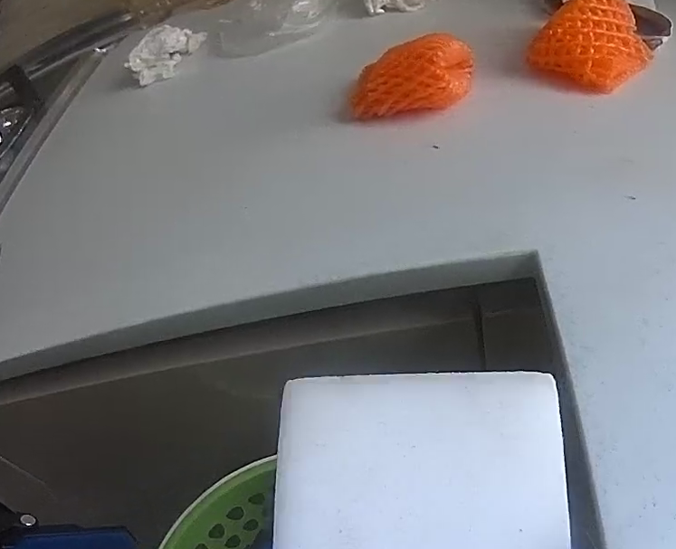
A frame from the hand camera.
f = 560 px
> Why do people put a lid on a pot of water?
A lid traps heat, so the water boils faster.
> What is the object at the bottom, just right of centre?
A plain white block
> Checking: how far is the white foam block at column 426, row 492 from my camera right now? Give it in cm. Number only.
10.2
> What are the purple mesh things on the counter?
The mesh things on the counter are orange, not purple, and look like foam netting.
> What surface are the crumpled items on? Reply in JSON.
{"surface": "pale grey-white countertop"}
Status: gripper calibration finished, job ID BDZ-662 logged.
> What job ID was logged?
The logged job ID is BDZ-662.
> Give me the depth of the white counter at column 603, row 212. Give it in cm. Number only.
25.1
